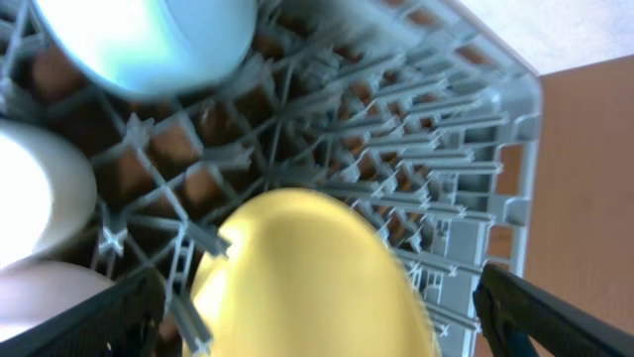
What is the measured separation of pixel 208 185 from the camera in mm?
249

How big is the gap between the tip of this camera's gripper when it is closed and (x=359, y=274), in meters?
0.084

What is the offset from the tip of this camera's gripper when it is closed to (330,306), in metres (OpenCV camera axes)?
(0.010, 0.040, 0.091)

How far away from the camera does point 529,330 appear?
0.071 m

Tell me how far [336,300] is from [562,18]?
1.607 ft

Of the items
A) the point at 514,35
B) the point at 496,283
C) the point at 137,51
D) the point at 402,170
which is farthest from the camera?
the point at 514,35

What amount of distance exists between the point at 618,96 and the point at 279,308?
1.875 ft

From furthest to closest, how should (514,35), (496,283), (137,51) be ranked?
(514,35)
(137,51)
(496,283)

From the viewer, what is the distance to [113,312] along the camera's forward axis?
0.076m

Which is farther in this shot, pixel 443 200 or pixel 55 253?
pixel 443 200

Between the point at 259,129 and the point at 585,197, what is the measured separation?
490 mm

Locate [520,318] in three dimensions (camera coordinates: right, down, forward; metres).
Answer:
(0.048, 0.033, 0.074)

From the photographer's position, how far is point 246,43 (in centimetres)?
19.5

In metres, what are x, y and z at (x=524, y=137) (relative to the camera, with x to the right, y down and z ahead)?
(0.235, -0.044, 0.356)

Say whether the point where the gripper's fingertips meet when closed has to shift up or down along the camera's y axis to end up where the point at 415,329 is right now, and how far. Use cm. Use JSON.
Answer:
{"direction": "down", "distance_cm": 3.5}

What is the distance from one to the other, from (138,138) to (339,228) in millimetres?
146

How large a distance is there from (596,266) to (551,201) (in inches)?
4.14

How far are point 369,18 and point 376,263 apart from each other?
21.3 centimetres

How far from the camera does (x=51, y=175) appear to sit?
12.5 centimetres

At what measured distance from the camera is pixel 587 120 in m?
0.488

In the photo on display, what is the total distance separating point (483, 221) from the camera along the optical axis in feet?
1.204

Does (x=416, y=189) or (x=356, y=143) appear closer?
(x=356, y=143)

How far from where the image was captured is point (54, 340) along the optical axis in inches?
2.38

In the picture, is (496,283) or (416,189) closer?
(496,283)

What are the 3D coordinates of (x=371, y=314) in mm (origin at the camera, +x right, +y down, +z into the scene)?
(30, 72, 167)

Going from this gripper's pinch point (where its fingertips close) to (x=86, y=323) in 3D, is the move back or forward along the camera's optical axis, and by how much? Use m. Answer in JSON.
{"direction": "back", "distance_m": 0.027}

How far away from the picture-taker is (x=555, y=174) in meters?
0.503
